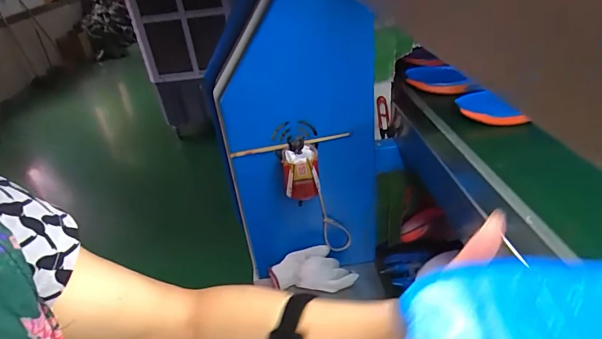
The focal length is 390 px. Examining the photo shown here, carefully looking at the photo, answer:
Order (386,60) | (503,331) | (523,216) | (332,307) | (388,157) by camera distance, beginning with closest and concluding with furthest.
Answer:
(503,331) → (332,307) → (523,216) → (386,60) → (388,157)

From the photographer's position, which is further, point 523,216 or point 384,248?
point 384,248

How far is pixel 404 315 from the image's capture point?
26.8cm

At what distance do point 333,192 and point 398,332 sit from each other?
0.552 m

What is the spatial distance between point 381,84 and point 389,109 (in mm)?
52

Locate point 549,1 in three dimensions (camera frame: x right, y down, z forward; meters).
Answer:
(0.412, -0.278, 0.652)

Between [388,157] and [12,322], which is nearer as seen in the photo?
[12,322]

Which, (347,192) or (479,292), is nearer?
(479,292)

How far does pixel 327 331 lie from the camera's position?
1.143ft

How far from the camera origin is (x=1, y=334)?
0.191 meters

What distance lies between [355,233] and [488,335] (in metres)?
0.669

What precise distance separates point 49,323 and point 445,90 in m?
0.722

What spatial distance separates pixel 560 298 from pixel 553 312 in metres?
0.011

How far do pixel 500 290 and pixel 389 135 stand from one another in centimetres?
55.6

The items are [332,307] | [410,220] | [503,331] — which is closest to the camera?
[503,331]

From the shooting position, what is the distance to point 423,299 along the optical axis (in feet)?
0.903

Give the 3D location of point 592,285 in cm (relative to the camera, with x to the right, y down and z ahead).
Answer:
(19.1, 7.6, 25.7)

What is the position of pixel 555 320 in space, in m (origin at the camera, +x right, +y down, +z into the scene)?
(0.163, 0.097, 0.252)

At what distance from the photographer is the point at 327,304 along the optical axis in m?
0.372

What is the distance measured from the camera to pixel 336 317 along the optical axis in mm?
355

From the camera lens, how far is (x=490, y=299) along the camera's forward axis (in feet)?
0.885

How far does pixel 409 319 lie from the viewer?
26.5 cm

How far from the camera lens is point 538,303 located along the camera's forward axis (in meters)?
0.261
